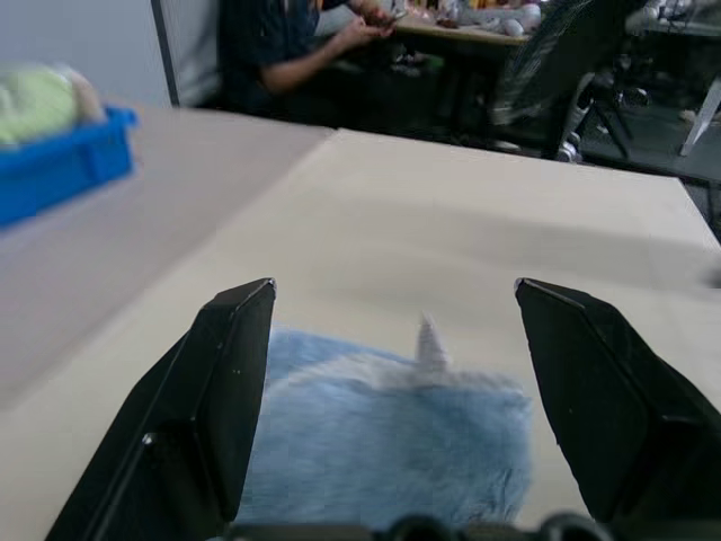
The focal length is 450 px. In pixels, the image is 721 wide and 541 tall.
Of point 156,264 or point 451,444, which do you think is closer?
point 451,444

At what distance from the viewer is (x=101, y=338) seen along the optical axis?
246mm

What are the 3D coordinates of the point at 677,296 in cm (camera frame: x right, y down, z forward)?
(21.1, 1.7, 29.2)

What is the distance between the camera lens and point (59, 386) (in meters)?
0.217

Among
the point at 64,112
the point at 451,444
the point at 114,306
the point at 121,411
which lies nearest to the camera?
the point at 121,411

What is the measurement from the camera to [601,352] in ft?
0.230

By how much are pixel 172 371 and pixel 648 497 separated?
73mm

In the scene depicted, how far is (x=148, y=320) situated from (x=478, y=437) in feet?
0.628

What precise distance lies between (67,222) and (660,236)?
0.489 m

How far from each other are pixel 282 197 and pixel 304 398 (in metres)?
0.242

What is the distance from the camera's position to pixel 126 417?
61 millimetres

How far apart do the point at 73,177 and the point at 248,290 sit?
0.367 meters

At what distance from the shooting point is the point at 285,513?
0.158 metres

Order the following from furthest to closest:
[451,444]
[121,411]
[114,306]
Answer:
[114,306]
[451,444]
[121,411]

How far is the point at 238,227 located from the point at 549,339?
0.996ft

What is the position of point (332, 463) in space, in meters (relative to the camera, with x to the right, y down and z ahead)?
(-0.010, 0.075, 0.174)

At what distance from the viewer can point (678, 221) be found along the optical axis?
387 mm

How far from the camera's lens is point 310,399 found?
0.656 ft

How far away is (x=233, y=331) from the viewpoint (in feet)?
0.237

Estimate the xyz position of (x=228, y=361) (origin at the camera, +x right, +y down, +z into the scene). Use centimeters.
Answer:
(-2.0, 1.4, 6.9)

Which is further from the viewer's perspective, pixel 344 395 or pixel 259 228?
pixel 259 228

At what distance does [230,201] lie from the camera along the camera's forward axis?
399 millimetres

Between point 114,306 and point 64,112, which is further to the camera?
point 64,112
